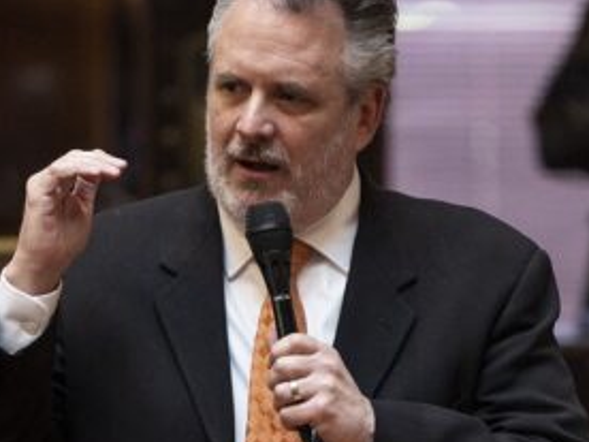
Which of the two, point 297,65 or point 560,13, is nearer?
point 297,65

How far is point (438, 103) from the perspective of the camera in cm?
1589

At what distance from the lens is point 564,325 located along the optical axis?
16.0 meters

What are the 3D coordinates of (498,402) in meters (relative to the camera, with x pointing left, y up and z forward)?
(-0.25, -0.22, 7.29)

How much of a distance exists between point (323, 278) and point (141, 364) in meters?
0.30

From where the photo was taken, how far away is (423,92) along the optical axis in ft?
52.1

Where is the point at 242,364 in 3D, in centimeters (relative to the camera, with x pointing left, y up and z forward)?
(6, -18, 739)

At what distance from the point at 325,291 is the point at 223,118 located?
0.38 m

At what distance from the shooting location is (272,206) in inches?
274

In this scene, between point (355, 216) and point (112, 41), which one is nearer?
point (355, 216)

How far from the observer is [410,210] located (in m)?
7.61

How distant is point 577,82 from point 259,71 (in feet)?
29.0

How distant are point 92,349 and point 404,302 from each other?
1.28ft

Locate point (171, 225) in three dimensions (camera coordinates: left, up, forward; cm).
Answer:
(16, -1, 760)

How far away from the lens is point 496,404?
7292 mm

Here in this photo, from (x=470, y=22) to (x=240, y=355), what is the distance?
336 inches

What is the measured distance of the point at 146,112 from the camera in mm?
16004

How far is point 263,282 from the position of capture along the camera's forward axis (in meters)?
7.38

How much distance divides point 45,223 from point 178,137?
9.15 metres

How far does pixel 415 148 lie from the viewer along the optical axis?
15.9 meters

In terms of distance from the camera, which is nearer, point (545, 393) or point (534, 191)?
point (545, 393)
